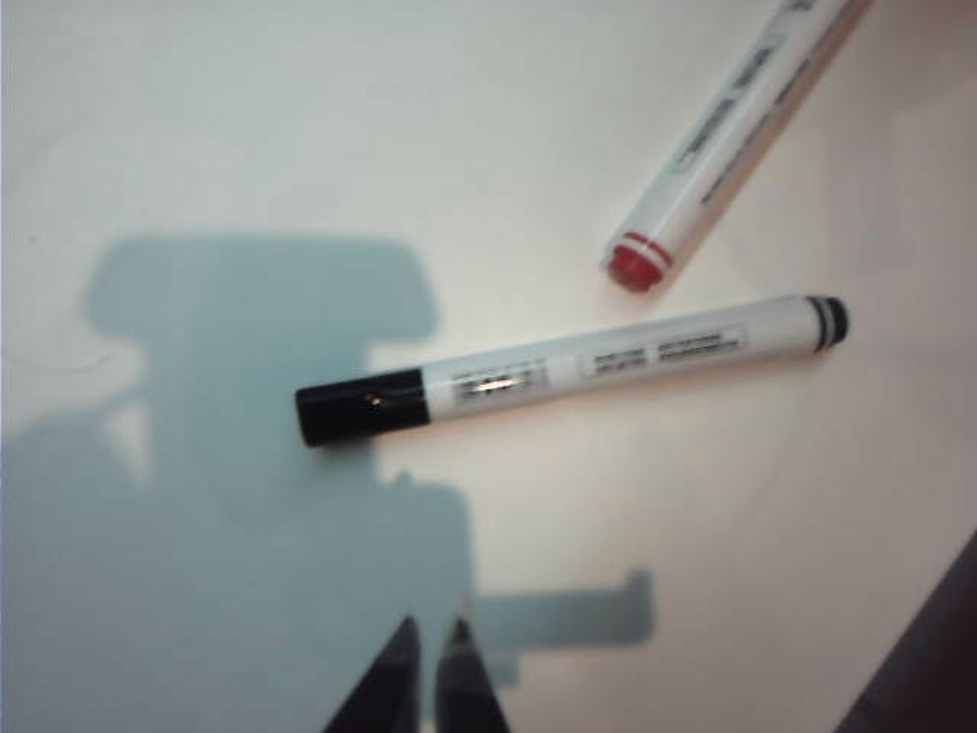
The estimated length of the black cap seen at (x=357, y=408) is 3.0 cm.
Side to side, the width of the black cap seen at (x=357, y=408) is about 1.4 cm.
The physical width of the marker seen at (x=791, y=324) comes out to 1.4 cm.
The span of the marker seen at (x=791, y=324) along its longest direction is 14.3 cm.
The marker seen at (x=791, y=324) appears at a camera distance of 18.2 cm.
